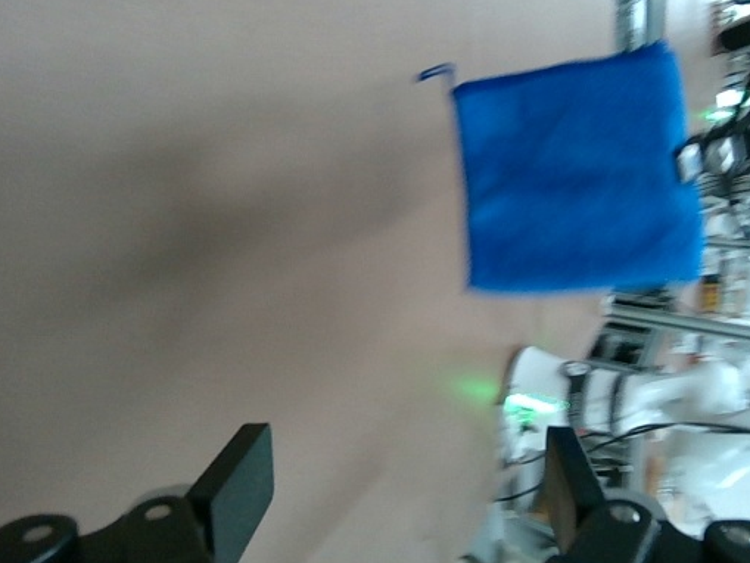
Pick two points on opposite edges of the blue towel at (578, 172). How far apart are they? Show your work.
Actual size ≈ 14.9 cm
Edges: (569, 64), (588, 287)
Apparent size = √((588 − 569)² + (287 − 64)²) = 224 px
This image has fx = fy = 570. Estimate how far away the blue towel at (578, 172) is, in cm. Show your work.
Depth = focal length × actual size ÷ apparent size = 570 × 14.9 ÷ 224 = 37.9 cm
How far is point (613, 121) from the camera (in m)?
0.37
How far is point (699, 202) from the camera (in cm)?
37.5
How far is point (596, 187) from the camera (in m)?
0.37
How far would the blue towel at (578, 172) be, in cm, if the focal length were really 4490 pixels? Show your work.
Depth = focal length × actual size ÷ apparent size = 4490 × 14.9 ÷ 224 = 298.7 cm
